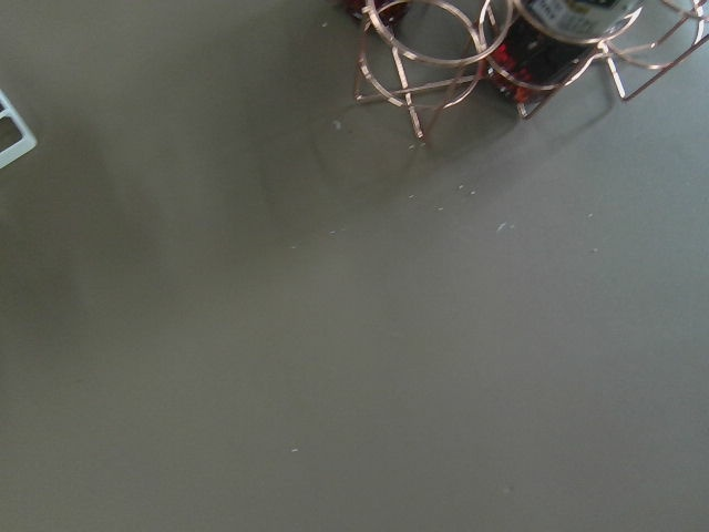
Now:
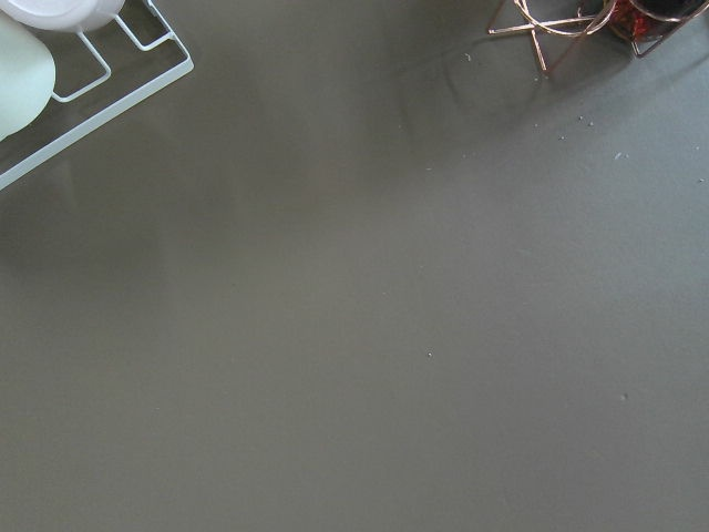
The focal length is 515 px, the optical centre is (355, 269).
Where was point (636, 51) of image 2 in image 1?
[521, 113]
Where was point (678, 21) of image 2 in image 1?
[551, 89]
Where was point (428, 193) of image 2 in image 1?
[291, 274]
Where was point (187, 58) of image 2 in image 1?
[25, 136]
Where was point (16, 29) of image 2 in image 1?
out of view
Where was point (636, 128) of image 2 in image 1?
[522, 195]
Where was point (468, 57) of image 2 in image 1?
[337, 124]
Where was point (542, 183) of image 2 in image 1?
[417, 259]
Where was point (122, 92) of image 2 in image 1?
out of view
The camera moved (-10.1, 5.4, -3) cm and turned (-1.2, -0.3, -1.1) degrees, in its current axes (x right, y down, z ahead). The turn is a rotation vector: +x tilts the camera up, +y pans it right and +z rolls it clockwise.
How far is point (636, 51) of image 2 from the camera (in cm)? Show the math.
Same point in image 1: (521, 113)
Lens distortion: small
Corrected for the turn = (521, 113) rotated by (1.2, 0.3, 1.1) degrees = (528, 104)
Disparity in x = 528 − 636 = -108 px
Pixels from centre = 528 − 355 = 173 px
Depth = (focal length × move right − pixels from centre × move ahead) / disparity = (515 × (-10.1) − 173 × (-3)) / (-108) = (-5201.5 − (-519)) / (-108) = -4682.5 / (-108) = 43.4 cm
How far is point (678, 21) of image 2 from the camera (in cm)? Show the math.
Same point in image 1: (551, 89)
Lens distortion: small
Corrected for the turn = (551, 89) rotated by (1.2, 0.3, 1.1) degrees = (559, 80)
Disparity in x = 559 − 678 = -119 px
Pixels from centre = 559 − 355 = 204 px
Depth = (focal length × move right − pixels from centre × move ahead) / disparity = (515 × (-10.1) − 204 × (-3)) / (-119) = (-5201.5 − (-612)) / (-119) = -4589.5 / (-119) = 38.6 cm
